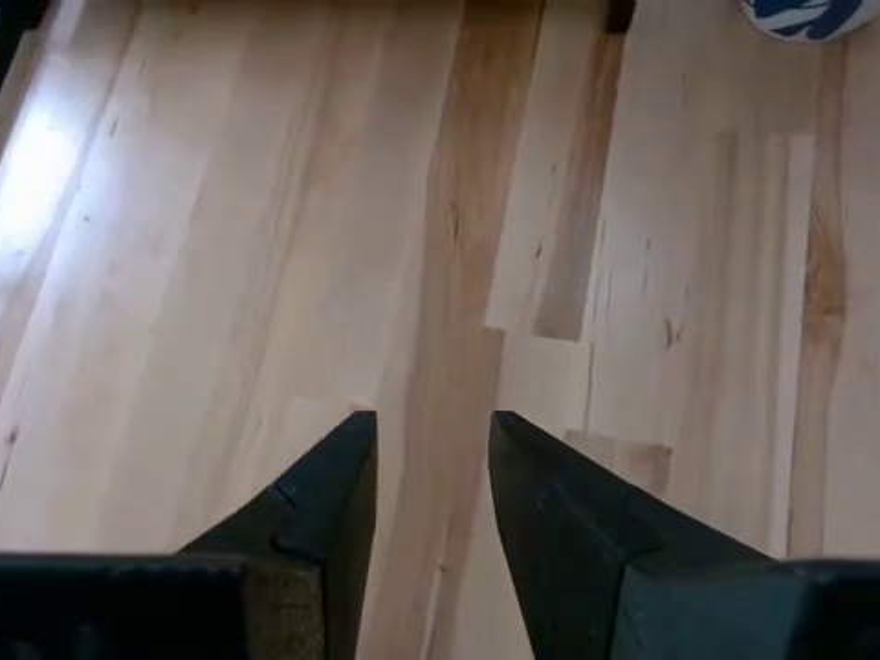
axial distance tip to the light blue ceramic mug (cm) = 21
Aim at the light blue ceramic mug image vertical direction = up
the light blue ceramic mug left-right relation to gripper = right
